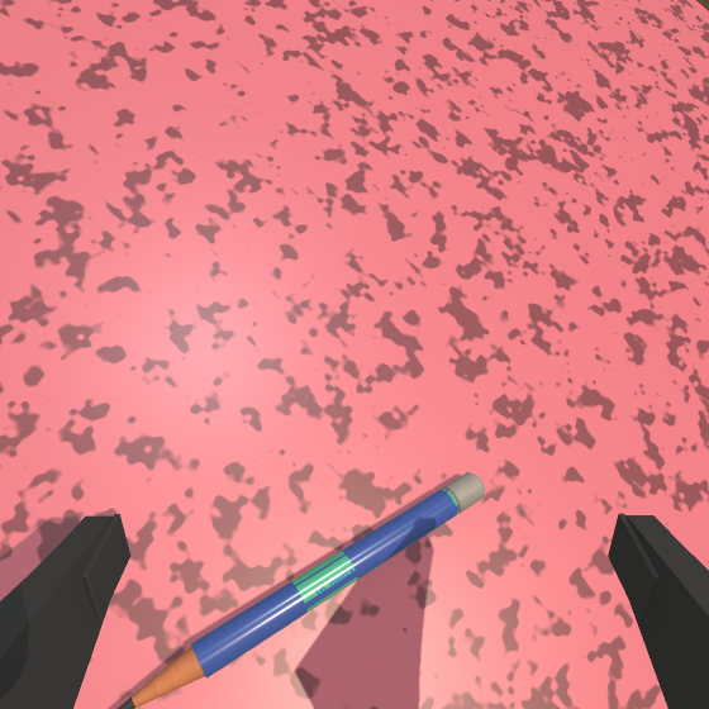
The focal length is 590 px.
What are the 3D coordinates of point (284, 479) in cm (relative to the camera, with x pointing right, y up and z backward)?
(-2.1, -3.7, -17.4)

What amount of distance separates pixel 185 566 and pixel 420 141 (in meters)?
0.184

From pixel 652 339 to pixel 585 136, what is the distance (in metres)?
0.104

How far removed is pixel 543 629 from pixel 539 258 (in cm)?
13.6

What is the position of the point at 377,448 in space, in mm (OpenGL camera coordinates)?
(7, -30, -186)

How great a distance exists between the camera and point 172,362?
0.179 metres

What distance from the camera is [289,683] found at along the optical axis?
0.154 meters

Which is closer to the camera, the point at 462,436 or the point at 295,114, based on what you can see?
the point at 462,436

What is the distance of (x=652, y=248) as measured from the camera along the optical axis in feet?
0.841

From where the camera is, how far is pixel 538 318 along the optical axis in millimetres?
224

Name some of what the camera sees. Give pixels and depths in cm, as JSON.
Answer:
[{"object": "pen", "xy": [310, 589], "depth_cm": 15.6}]

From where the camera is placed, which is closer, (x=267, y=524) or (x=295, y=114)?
(x=267, y=524)

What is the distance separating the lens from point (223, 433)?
17.5 centimetres

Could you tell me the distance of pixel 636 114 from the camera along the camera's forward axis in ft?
0.955

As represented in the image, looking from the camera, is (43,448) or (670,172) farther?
(670,172)

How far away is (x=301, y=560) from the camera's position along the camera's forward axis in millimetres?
167

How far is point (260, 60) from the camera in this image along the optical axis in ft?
0.778

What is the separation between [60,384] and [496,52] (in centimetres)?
24.3
